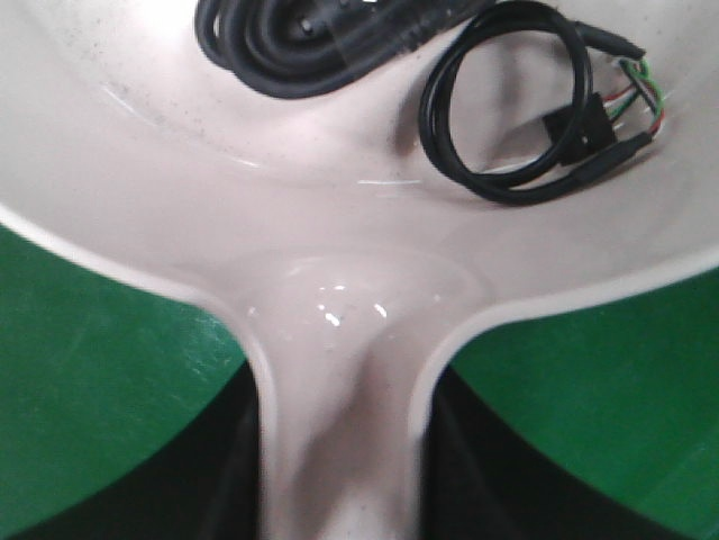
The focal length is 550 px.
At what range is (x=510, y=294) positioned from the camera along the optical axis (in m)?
0.096

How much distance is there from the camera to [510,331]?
17.4 cm

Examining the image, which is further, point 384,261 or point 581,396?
point 581,396

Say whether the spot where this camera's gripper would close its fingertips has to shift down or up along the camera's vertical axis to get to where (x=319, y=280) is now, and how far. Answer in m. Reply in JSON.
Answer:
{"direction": "up", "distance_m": 0.023}

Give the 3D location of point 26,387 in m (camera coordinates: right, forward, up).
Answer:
(-0.119, 0.211, -0.053)

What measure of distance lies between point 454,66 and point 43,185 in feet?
0.311

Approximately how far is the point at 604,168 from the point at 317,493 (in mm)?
91

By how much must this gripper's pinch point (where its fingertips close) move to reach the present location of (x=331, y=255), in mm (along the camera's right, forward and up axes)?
(-3, 1, 28)

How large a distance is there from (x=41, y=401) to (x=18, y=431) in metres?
0.020

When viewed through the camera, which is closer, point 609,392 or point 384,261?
point 384,261

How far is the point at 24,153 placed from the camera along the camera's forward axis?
118 mm

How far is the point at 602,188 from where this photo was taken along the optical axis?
0.123 metres

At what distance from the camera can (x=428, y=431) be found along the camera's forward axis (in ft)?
0.330

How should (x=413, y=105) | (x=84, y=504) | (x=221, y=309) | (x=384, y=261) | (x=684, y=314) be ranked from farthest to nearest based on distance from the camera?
(x=684, y=314) → (x=413, y=105) → (x=384, y=261) → (x=221, y=309) → (x=84, y=504)

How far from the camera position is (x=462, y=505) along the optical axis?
0.286 ft

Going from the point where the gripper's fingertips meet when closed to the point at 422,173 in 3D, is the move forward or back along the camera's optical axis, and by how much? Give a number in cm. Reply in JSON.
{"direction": "forward", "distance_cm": 2.4}

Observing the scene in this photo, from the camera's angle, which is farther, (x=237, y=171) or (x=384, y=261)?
(x=237, y=171)

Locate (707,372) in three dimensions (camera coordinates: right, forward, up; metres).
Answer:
(0.109, 0.167, -0.038)

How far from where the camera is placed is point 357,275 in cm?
11.5

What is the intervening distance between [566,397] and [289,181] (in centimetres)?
11.2

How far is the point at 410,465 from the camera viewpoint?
0.095 m

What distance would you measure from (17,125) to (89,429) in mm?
132

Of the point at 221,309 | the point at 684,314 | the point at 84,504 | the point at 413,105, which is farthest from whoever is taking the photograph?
the point at 684,314

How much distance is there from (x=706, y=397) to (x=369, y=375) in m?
0.129

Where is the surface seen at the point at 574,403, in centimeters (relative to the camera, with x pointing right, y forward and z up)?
(7.4, 17.8, -5.0)

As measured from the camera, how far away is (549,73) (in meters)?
0.137

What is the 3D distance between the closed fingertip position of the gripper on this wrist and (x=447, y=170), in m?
0.056
